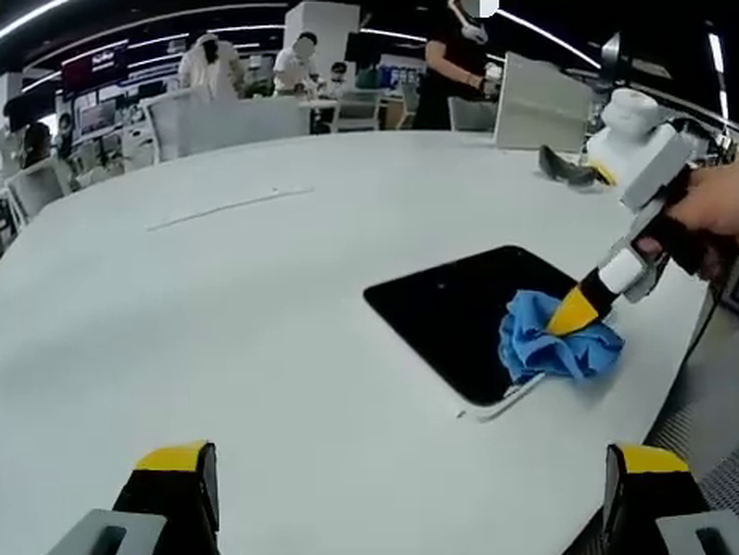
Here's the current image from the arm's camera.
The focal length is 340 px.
Give me the depth of the point at (359, 333). Use a full sentence.

The distance from the camera to the point at (359, 333) is 0.281 meters.

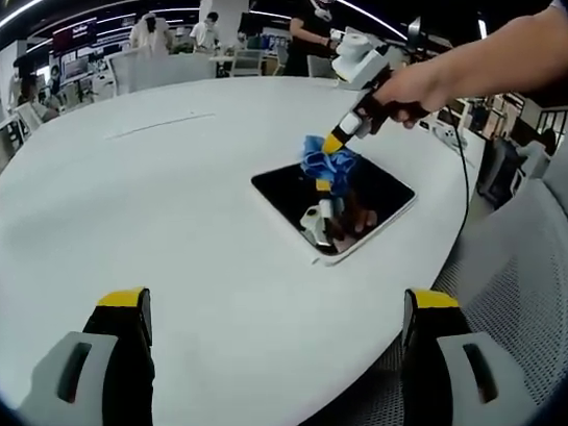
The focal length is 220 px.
Give me the depth of the point at (237, 22). Use a full sentence.

The distance from the camera to the point at (237, 22) is 3.026 meters.

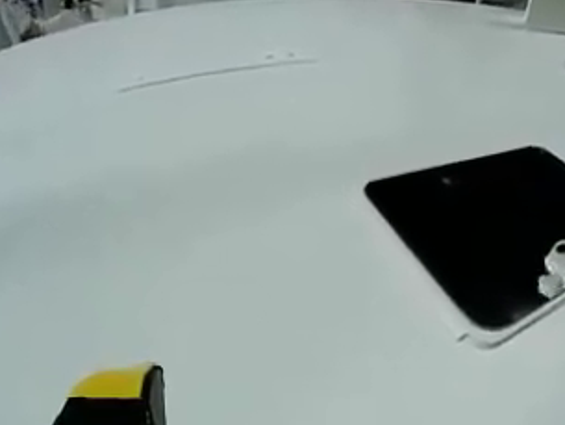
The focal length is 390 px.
Give me the depth of the point at (84, 49). Use a full sentence.

The distance from the camera to the point at (84, 49) is 0.812 meters.

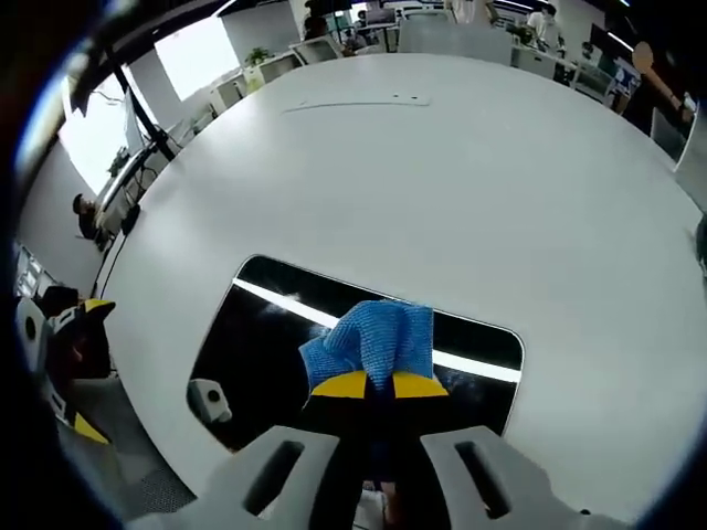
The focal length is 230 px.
Give me the depth of the point at (445, 384). Use a full sentence.

The distance from the camera to the point at (445, 384) is 0.120 meters.

